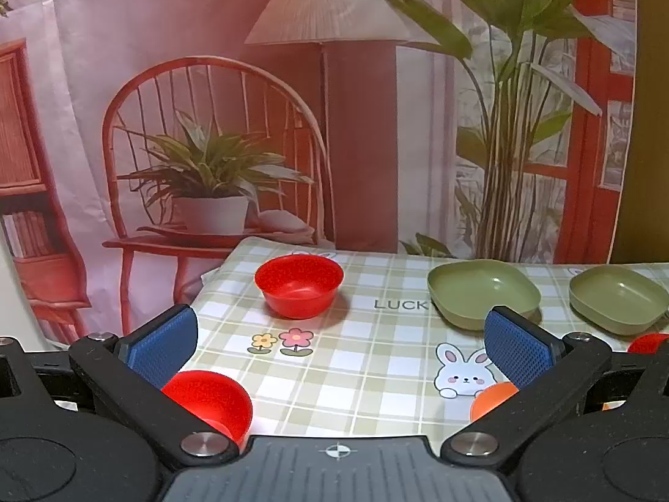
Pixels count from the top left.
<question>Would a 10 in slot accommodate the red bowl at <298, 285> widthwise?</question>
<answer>Yes</answer>
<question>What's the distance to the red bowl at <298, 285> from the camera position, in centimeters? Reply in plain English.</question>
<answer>The red bowl at <298, 285> sits 62.0 cm from the camera.</answer>
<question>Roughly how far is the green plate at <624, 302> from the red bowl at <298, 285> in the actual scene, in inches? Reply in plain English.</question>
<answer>The vector from the green plate at <624, 302> to the red bowl at <298, 285> has a length of 18.2 in.</answer>
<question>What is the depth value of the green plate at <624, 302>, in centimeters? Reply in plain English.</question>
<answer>The camera sees the green plate at <624, 302> at a depth of 54.9 cm.</answer>
